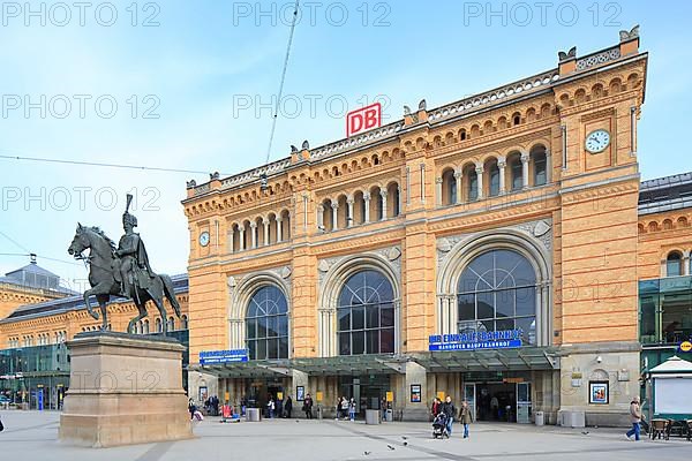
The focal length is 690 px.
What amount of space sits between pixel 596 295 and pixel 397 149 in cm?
1524

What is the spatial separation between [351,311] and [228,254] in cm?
1274

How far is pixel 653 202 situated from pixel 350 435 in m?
22.0

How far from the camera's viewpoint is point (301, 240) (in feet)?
155

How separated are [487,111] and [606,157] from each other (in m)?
7.16

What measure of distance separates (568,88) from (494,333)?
13181 millimetres

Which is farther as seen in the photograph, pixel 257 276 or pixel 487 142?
pixel 257 276

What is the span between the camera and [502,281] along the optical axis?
38.1m

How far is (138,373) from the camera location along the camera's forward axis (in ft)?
83.2

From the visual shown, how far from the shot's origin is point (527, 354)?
34.4 meters

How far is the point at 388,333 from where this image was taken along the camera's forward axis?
4281 centimetres

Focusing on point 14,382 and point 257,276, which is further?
point 14,382

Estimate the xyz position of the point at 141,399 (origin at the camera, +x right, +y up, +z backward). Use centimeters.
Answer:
(-736, -607, -2497)

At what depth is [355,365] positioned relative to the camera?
1654 inches

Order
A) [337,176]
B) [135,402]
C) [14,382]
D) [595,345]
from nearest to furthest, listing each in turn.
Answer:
[135,402], [595,345], [337,176], [14,382]

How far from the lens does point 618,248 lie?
109 ft

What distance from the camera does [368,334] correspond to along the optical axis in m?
44.1

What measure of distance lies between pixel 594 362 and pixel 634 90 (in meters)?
13.2

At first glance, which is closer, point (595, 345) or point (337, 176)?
point (595, 345)

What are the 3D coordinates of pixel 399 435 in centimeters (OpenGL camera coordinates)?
(232, -886, -3008)

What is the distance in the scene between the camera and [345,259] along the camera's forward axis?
45.3 m

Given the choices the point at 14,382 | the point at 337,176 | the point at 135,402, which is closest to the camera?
the point at 135,402

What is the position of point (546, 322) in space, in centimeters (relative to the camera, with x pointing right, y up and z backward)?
(1031, -473, -3581)
